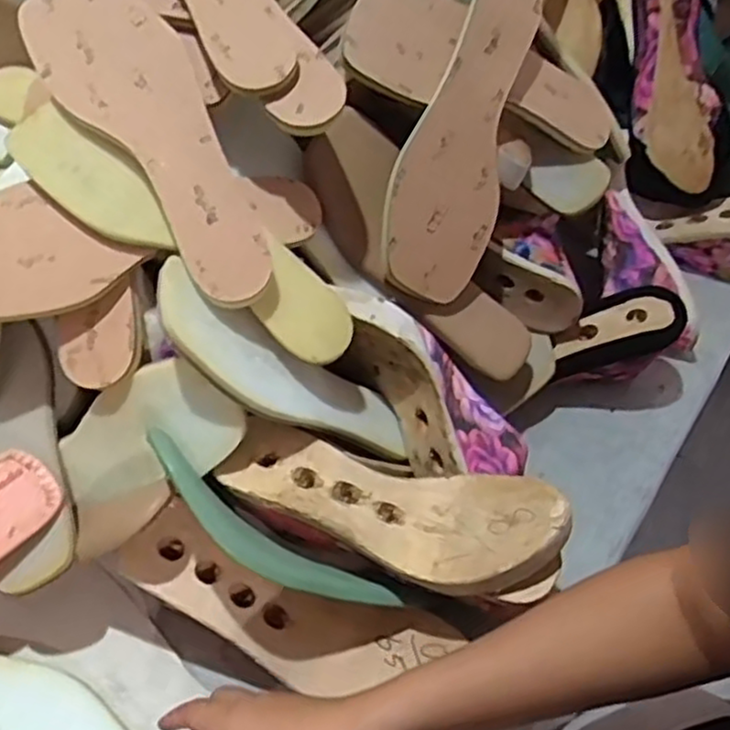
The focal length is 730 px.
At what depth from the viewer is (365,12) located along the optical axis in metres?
0.505

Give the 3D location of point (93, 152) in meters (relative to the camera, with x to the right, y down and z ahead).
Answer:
(-0.174, -0.136, 0.471)

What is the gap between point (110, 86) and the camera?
1.531ft

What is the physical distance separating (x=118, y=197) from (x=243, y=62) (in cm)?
11.6

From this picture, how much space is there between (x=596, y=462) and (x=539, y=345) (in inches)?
4.33

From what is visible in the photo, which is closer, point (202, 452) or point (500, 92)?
point (202, 452)

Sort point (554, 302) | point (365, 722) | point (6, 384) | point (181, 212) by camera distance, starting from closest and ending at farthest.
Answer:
point (365, 722) → point (181, 212) → point (6, 384) → point (554, 302)

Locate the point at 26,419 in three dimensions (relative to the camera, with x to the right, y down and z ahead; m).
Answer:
(-0.237, 0.038, 0.514)

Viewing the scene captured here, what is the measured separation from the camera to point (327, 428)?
0.512m

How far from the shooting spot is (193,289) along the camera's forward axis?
1.496ft

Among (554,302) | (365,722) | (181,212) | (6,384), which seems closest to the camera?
(365,722)

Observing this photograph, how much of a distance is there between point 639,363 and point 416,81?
11.87 inches

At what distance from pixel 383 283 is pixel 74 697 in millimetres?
359

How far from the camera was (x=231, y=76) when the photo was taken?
1.484 feet

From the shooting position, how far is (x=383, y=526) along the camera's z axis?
0.490m

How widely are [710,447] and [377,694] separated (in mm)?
1262

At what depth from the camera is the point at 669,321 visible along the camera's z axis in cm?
59.1

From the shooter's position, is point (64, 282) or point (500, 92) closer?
point (64, 282)

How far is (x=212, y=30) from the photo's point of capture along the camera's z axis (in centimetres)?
46.4

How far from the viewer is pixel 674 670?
38.2 cm

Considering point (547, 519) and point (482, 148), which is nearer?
point (547, 519)

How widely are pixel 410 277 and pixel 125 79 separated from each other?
0.764 ft

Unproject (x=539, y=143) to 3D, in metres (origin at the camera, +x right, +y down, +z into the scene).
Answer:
(0.139, -0.177, 0.585)
